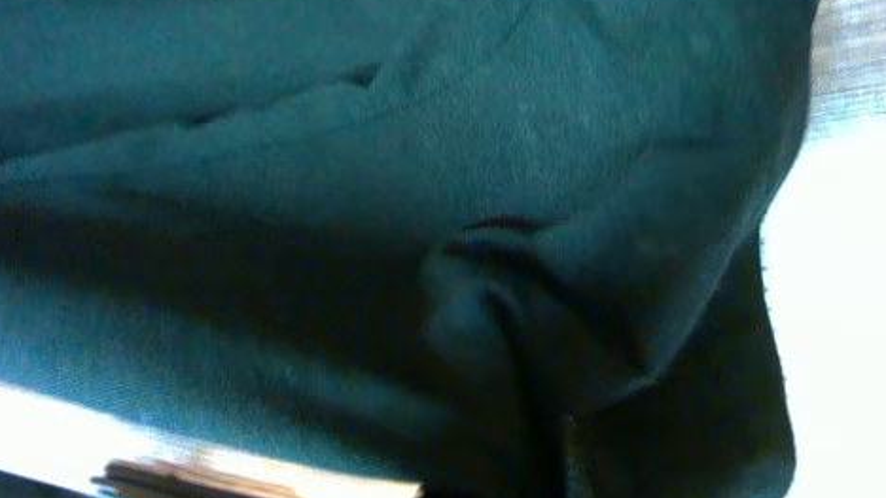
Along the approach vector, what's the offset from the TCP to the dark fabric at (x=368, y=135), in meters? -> 0.119 m in the pointing direction.
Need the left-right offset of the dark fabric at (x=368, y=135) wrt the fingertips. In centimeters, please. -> About 5.3 cm to the left, I think.
